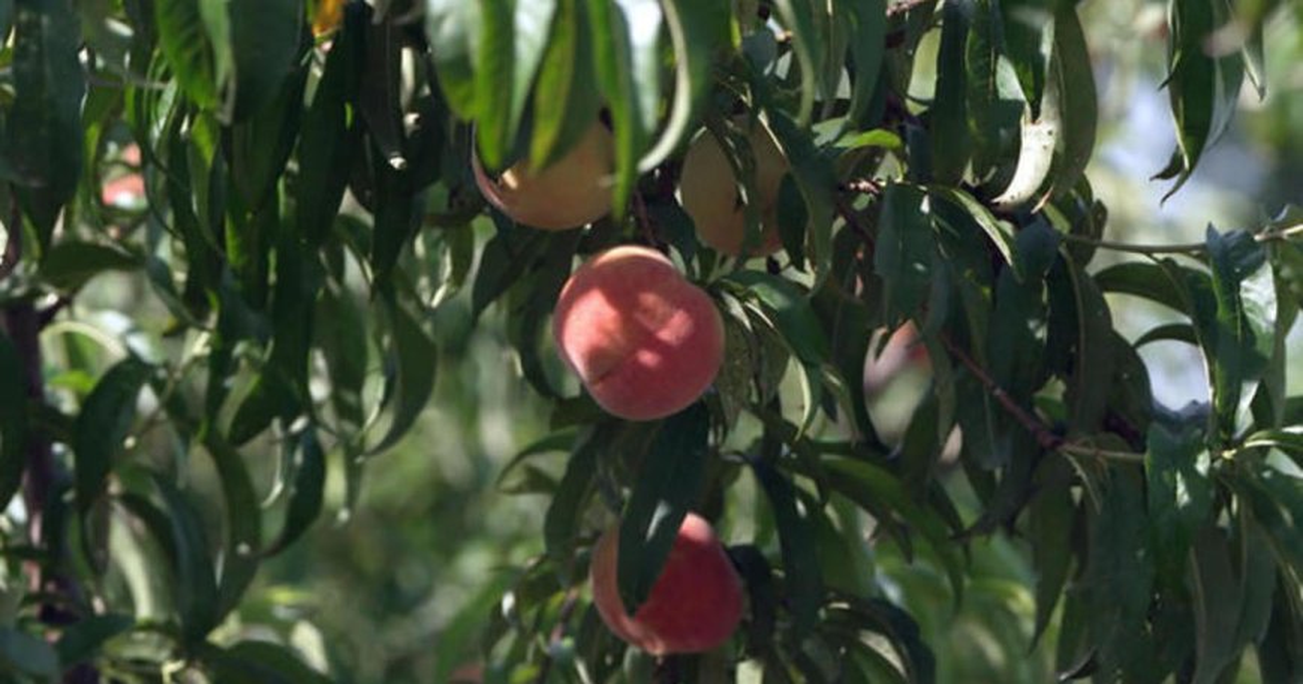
Can you estimate how far the ripe red peach at (x=638, y=333) is from the thin twig at (x=1032, y=419) (m)? Digits only. -> 0.23
Can you estimate how far the green leaf at (x=1236, y=324) is from the unripe yellow peach at (x=557, y=186) (m)? Digits only. -> 0.28
I'm wondering whether the green leaf at (x=1236, y=324) is less wide than 0.05 m. Reply YES or NO. -> YES.
Not the length, the width: how wide is the ripe red peach at (x=638, y=333) (m)? Digits only. -> 0.07
